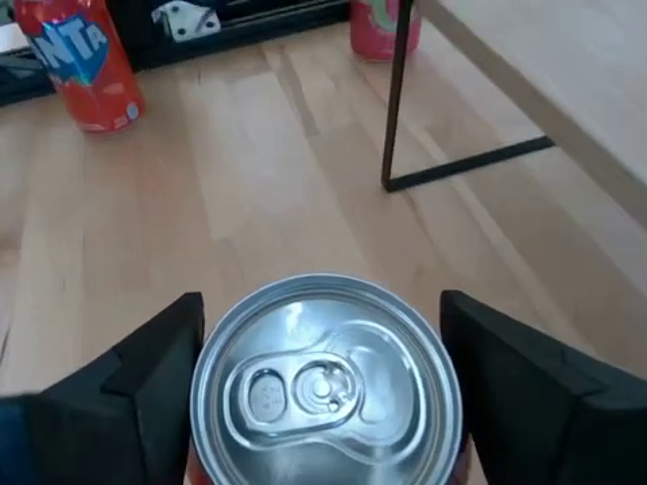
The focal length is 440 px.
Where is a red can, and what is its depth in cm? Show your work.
Location: (66, 26)
Opposite edges: (48, 72), (120, 43)
Span in pixels = √((120 − 48)² + (72 − 43)²) = 78 px
Physical span ≈ 6.1 cm
Depth = focal length × physical span / span in pixels = 440 × 6.1 / 78 = 34.4 cm
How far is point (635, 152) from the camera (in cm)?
13.0
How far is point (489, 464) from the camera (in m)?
0.08
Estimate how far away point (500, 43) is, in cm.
17.2
